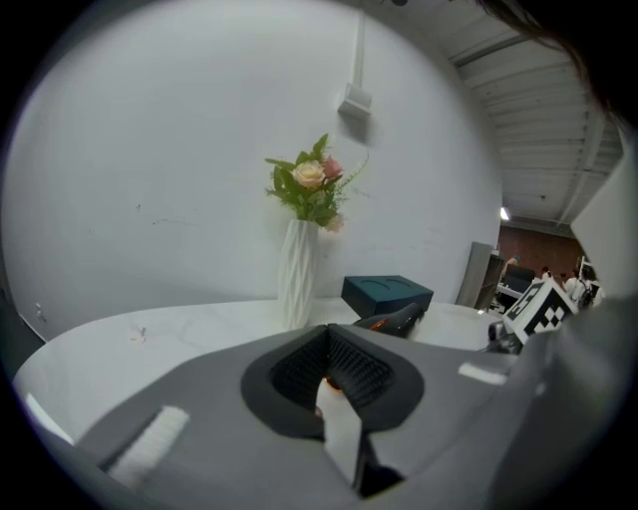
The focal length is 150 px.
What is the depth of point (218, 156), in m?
0.27
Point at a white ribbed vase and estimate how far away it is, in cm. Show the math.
Pixel: (297, 275)
Edge pixels: (278, 274), (314, 277)
Apparent span = √((314 − 278)² + (277 − 274)²) = 36 px
Physical span ≈ 6.1 cm
Depth = focal length × physical span / apparent span = 150 × 6.1 / 36 = 25.4 cm
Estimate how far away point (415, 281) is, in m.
0.55
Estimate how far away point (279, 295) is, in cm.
25.6
